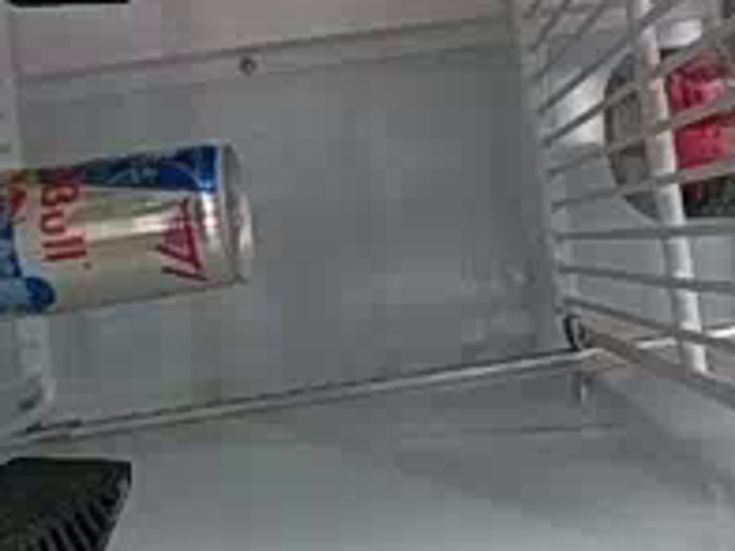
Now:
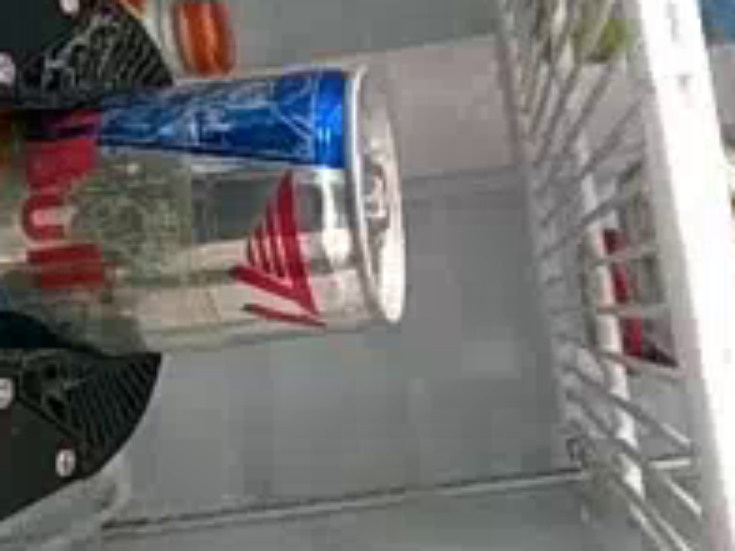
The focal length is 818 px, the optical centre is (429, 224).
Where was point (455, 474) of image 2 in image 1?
[436, 361]
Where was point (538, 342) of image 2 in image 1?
[526, 219]
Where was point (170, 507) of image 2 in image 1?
[106, 409]
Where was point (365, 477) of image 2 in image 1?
[334, 368]
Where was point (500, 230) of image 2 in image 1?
[485, 90]
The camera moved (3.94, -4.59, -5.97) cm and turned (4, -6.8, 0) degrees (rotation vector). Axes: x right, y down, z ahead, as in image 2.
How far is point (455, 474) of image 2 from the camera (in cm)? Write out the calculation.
Match in image 1: (436, 361)
Lens distortion: small
Without the rotation = (436, 361) rotated by (-4, 6.8, 0) degrees = (534, 422)
Disparity in x = 534 - 455 = 79 px
Pixels from centre = 534 - 429 = 105 px
Depth = (focal length * move right - pixels from centre * move ahead) / disparity = (818 * 3.94 - 105 * (-5.97)) / 79 = (3222.92 - (-626.85)) / 79 = 3849.77 / 79 = 48.7 cm
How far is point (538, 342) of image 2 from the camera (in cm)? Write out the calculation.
Match in image 1: (526, 219)
Lens distortion: small
Without the rotation = (526, 219) rotated by (-4, 6.8, 0) degrees = (627, 277)
Disparity in x = 627 - 538 = 89 px
Pixels from centre = 627 - 429 = 198 px
Depth = (focal length * move right - pixels from centre * move ahead) / disparity = (818 * 3.94 - 198 * (-5.97)) / 89 = (3222.92 - (-1182.06)) / 89 = 4404.98 / 89 = 49.5 cm
